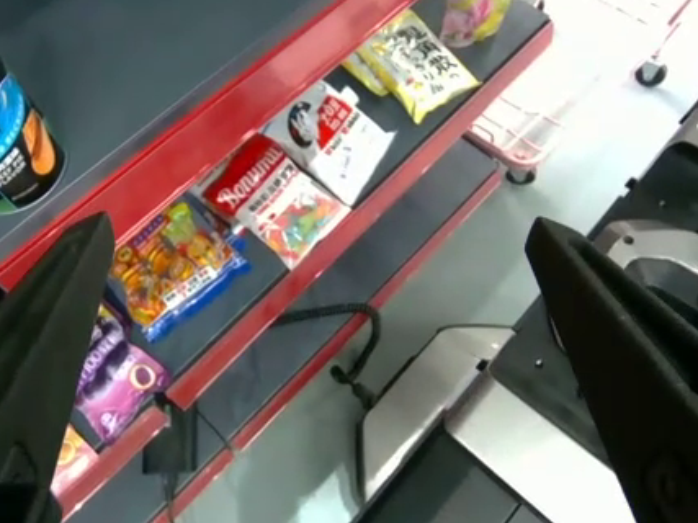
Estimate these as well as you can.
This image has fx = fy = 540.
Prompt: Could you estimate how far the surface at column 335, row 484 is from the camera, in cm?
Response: 113.1 cm

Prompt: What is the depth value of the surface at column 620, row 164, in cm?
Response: 152.3 cm

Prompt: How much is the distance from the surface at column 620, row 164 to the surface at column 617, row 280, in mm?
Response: 1584 mm

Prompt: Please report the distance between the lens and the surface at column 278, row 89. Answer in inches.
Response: 13.9 in

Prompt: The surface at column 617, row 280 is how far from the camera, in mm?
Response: 110 mm

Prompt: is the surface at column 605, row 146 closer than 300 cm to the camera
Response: yes

